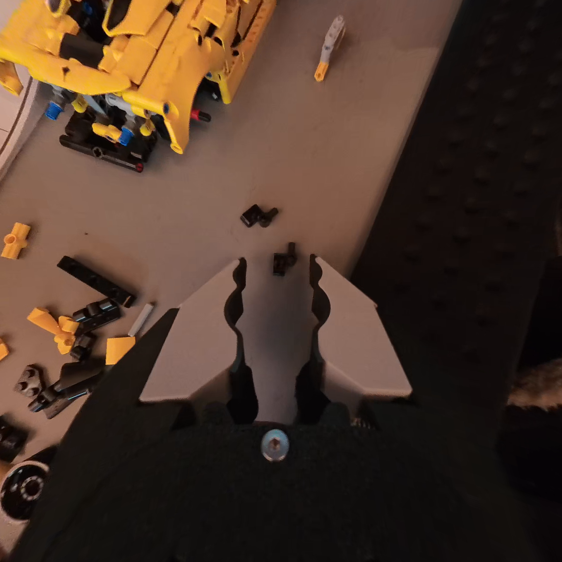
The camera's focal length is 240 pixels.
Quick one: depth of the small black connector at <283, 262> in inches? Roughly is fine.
about 6 inches
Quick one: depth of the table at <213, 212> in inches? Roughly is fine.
about 7 inches
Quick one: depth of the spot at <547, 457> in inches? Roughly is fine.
about 6 inches
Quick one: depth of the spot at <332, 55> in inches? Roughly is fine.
about 7 inches
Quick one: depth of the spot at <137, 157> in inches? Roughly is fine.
about 6 inches
